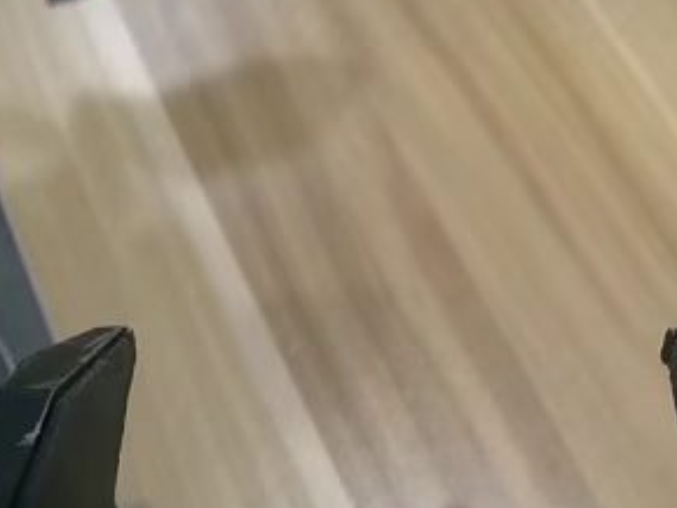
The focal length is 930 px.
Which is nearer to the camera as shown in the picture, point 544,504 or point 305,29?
point 544,504

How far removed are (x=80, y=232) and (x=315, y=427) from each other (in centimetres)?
8.4

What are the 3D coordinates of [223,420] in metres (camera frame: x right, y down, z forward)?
(-0.029, 0.042, 0.235)

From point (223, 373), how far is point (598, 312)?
10.2 centimetres

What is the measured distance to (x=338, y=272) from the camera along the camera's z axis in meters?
0.255

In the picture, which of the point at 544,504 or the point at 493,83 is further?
the point at 493,83

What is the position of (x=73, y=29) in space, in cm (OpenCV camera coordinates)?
(-8.0, -6.8, 28.6)

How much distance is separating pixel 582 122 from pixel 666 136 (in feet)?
0.083

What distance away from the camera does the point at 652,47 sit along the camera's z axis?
11.54 inches

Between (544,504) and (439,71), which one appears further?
(439,71)

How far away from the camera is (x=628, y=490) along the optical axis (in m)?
0.231

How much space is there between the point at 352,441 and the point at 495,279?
0.060 metres

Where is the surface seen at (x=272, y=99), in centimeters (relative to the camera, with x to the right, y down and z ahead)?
(-1.9, -4.6, 27.8)

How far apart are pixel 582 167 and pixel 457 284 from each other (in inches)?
2.12

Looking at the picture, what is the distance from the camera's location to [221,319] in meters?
0.247

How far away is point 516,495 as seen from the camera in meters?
0.230

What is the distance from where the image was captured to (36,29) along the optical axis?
28.6cm

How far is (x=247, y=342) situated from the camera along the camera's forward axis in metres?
0.245

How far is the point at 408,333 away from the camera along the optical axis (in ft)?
0.812

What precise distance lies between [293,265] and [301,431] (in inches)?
1.83

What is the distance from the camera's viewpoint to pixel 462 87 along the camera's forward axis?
0.929 feet
